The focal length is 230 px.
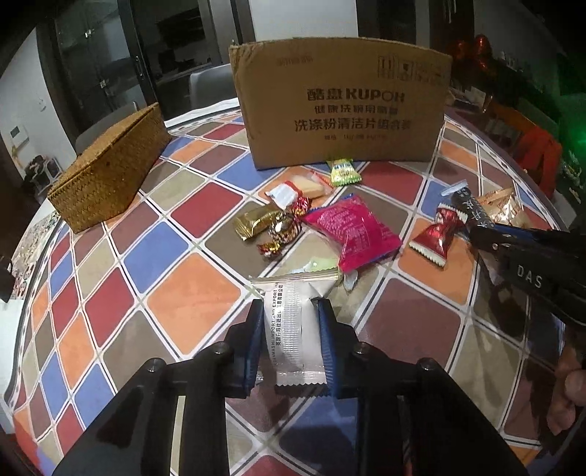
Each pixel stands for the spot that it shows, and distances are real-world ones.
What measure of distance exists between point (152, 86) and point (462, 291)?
1751 millimetres

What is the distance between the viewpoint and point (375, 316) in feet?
0.462

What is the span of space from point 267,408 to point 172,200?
246 mm

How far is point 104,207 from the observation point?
0.780ft

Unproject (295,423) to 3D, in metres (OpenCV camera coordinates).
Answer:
(0.003, 0.104, 0.105)

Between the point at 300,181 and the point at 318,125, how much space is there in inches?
2.57

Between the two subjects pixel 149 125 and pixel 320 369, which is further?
pixel 149 125

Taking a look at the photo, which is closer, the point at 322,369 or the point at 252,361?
the point at 252,361

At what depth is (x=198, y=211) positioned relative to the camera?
0.745 feet

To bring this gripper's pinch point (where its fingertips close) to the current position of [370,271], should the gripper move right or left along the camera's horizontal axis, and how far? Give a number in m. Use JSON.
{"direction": "right", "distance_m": 0.061}

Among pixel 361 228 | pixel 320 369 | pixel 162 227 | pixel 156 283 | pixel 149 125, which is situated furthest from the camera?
pixel 149 125

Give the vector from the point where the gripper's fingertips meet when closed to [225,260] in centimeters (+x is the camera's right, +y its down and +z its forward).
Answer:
(-5.4, -2.5, 5.3)

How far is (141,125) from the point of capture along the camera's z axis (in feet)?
0.921

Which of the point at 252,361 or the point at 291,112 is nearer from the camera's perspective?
the point at 252,361

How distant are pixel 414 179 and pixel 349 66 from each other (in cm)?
14.4

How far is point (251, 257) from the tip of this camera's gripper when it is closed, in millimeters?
66

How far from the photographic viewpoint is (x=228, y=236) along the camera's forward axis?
200 millimetres

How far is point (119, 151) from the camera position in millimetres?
233

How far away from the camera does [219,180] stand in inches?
10.15

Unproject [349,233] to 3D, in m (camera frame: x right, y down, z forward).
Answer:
(0.041, -0.011, 0.152)

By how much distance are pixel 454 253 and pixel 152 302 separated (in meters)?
0.267

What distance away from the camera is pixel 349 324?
0.140m

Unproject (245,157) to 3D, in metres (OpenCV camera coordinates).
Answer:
(-0.061, -0.124, 0.284)

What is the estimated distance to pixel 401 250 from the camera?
16.9 cm

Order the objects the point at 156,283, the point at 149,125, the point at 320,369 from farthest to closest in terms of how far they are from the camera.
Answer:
1. the point at 149,125
2. the point at 156,283
3. the point at 320,369

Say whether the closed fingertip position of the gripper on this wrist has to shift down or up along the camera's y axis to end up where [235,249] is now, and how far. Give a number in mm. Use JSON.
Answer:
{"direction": "up", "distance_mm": 34}

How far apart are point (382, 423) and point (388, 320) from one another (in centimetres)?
10.6
